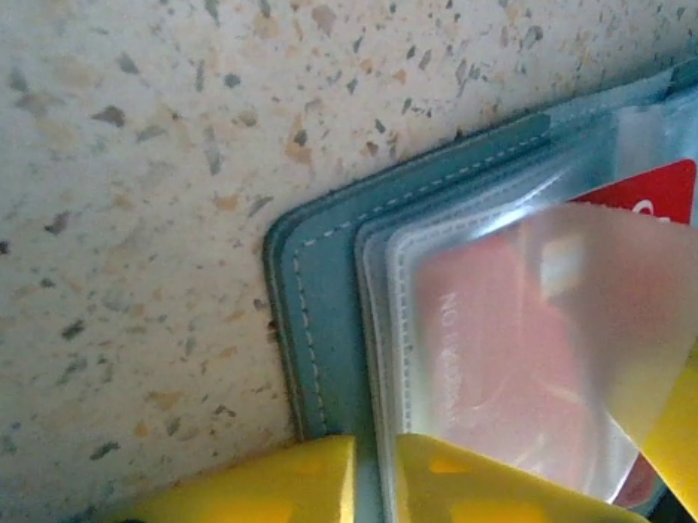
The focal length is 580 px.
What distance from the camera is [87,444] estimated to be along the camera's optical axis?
0.06 meters

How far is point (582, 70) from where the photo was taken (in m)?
0.12

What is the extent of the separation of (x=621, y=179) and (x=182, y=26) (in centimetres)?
9.0

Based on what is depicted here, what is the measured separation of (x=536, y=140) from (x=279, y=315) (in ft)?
0.18

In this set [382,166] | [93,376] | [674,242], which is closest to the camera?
[93,376]

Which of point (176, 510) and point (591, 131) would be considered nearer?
point (176, 510)

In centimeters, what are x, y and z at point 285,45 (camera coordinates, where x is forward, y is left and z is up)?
(6.5, 0.7, 2.4)

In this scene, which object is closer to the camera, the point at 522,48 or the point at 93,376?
the point at 93,376

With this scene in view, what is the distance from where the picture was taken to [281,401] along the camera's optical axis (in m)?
0.08

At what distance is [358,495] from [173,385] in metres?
0.04

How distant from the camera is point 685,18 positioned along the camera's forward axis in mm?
145

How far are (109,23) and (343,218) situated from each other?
36 mm

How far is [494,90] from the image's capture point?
9.6cm

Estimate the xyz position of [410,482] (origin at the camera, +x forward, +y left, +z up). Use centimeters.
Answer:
(7.3, -0.8, -2.8)

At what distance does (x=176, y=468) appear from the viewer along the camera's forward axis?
0.07 m

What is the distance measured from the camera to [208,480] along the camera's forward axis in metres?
0.07

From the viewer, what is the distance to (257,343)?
0.252 ft

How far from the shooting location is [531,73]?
10.2 centimetres

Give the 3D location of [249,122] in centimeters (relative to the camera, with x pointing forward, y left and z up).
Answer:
(6.5, 1.1, 1.6)

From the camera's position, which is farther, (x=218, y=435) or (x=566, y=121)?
(x=566, y=121)

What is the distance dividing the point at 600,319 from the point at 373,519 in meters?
0.06

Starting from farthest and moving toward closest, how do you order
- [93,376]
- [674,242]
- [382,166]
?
[674,242]
[382,166]
[93,376]
